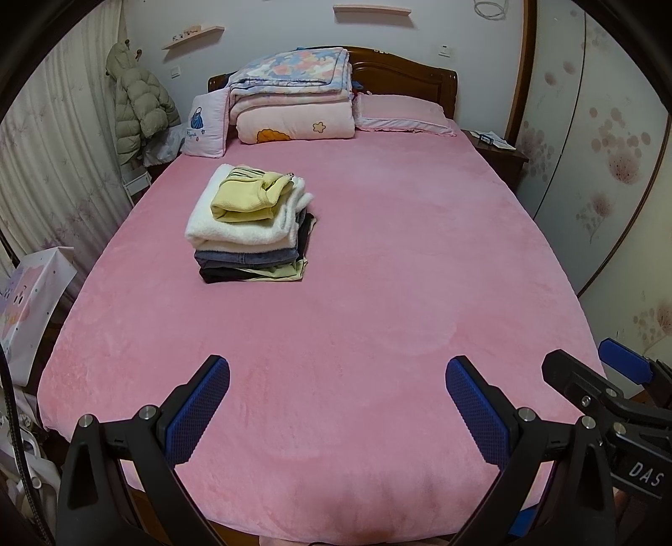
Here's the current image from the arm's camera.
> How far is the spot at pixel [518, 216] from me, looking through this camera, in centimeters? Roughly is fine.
~80 cm.
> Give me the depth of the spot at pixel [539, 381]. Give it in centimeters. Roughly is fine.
~41 cm.
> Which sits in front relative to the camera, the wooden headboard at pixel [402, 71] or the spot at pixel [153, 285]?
The spot at pixel [153, 285].
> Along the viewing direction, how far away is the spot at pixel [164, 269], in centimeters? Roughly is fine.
~66 cm.
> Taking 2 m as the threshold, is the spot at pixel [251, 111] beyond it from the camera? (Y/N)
N.
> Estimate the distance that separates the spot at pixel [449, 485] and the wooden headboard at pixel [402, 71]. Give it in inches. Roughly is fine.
~79 in.
